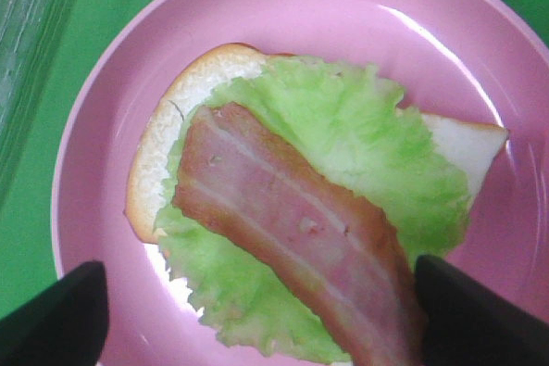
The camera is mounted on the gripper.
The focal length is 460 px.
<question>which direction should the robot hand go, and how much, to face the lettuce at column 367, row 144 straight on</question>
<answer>right by 45 mm / up by 18 mm</answer>
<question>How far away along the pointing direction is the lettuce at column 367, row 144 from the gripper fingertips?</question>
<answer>70 mm</answer>
